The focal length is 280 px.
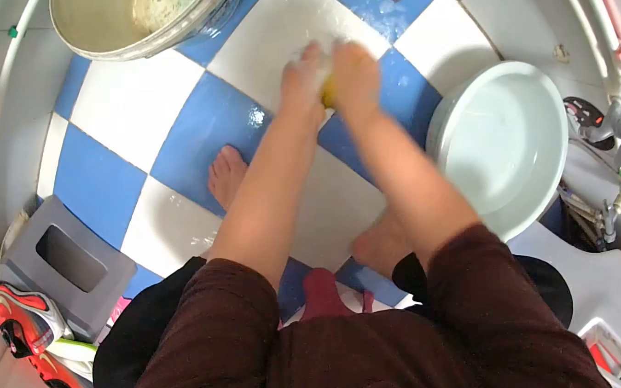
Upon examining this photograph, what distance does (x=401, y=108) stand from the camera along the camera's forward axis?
0.536 meters

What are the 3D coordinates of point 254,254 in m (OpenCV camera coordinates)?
(-0.065, 0.070, 0.319)

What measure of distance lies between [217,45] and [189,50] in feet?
0.178

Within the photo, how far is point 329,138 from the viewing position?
0.530m

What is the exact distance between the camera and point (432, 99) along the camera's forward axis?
0.532 metres

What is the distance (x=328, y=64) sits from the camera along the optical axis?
337mm

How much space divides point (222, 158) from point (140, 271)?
0.379 m

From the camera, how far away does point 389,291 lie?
76.6 cm

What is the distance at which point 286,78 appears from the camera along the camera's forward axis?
0.341 m

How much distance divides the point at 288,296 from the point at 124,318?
0.407 m

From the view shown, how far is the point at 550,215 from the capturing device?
633 millimetres

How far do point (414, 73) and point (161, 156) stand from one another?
53.6 cm

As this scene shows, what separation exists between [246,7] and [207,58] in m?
0.117

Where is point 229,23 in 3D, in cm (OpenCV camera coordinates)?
(-14.4, -30.5, 42.5)

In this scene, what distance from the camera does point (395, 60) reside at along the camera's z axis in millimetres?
494

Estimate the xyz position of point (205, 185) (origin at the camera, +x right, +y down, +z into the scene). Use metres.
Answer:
(-0.212, -0.019, 0.546)

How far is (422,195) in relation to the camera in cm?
30.7
